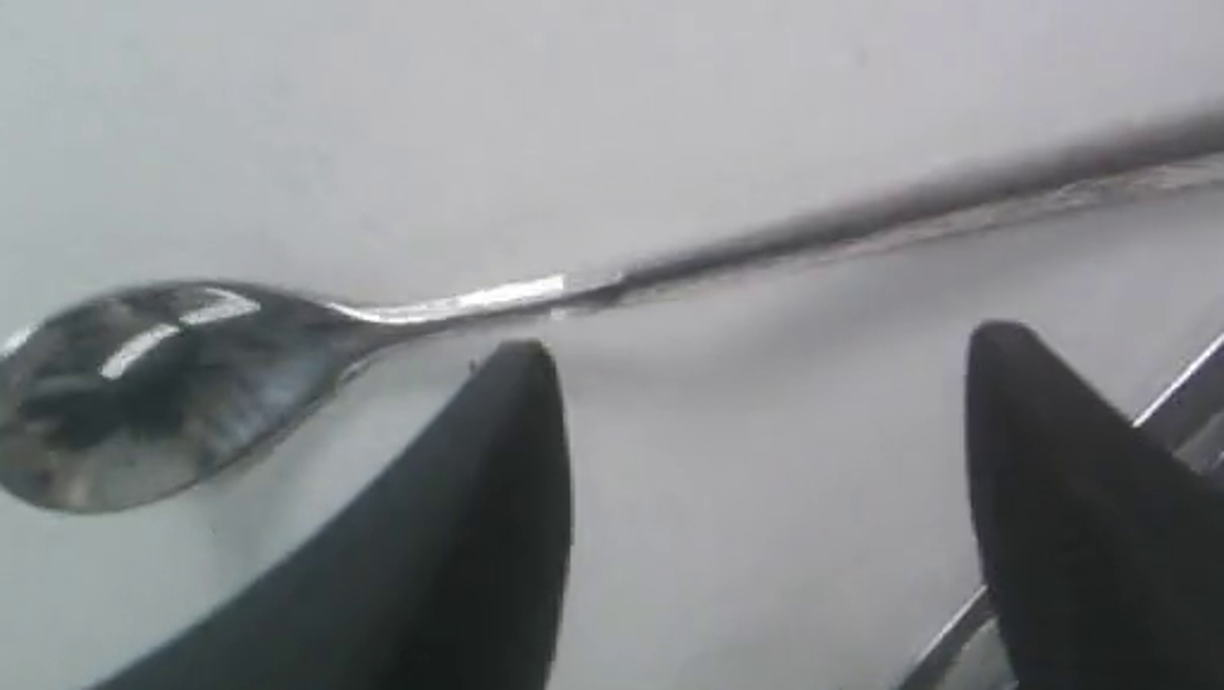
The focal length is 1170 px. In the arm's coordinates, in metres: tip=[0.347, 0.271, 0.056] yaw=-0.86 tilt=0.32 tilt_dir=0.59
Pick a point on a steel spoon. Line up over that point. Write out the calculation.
Steel spoon: pixel (702, 256)
Where the gripper would land: (724, 380)
Gap right in the picture ≈ -0.004 m
Gap up in the picture ≈ 0.018 m
Picture right, in the arm's axes = (cos(yaw), sin(yaw)) = (cos(-0.86), sin(-0.86)) = (0.652, -0.758)
Picture up, in the arm's axes = (-sin(yaw), cos(yaw)) = (0.758, 0.652)
Move = gap right × picture right + gap up × picture up = -0.004 × (0.652, -0.758) + 0.018 × (0.758, 0.652) = (0.011, 0.015) m
Target = tip + move = (0.347, 0.271) + (0.011, 0.015) = (0.358, 0.286) m
Length of the move = √(0.011² + 0.015²) = 0.019 m
Lined up before moving (within 0.02 m)? 0.019 < 0.02, so yes
